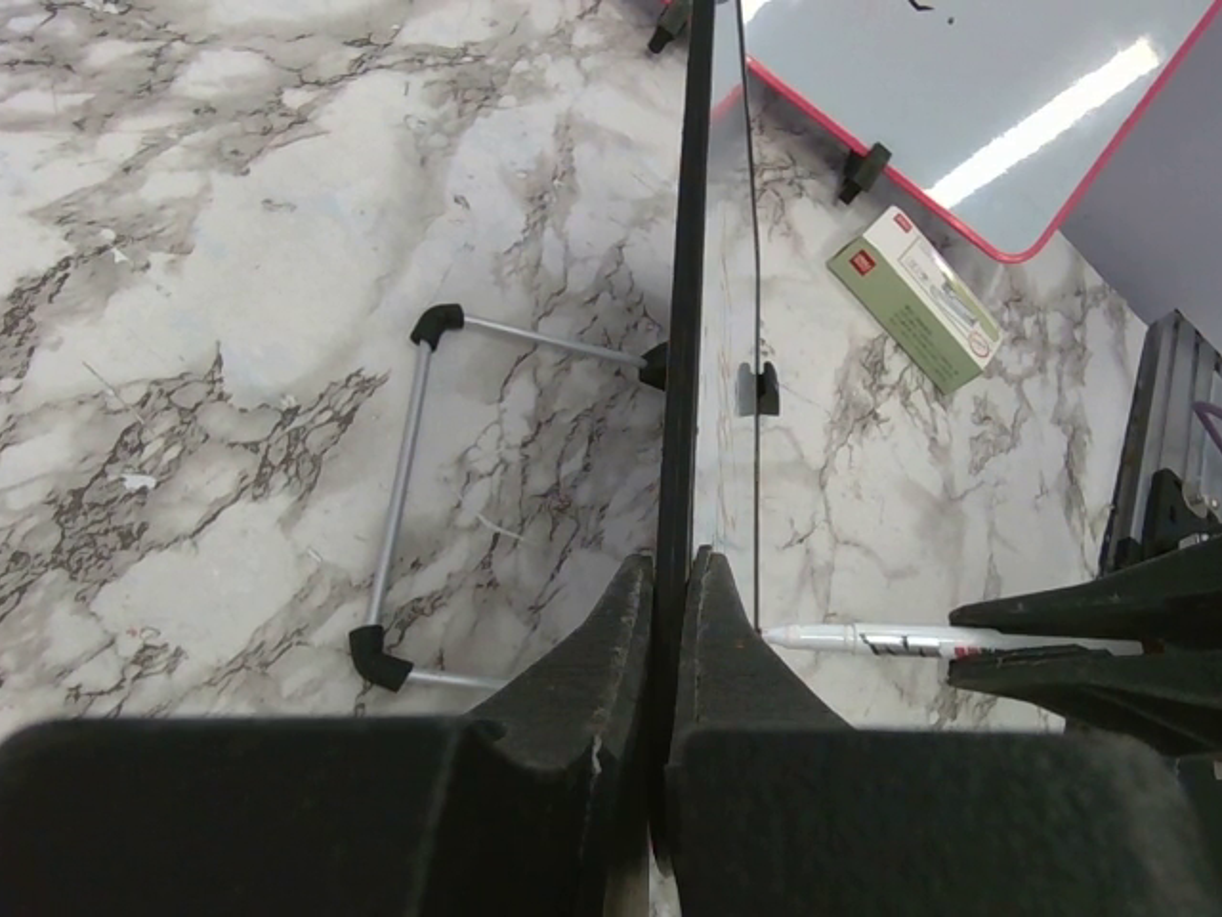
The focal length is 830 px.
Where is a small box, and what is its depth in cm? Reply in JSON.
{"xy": [894, 272], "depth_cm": 48.8}
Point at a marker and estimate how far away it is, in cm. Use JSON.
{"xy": [827, 639], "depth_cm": 25.7}
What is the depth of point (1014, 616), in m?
0.253
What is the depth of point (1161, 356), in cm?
70.4
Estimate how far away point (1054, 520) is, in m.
0.532
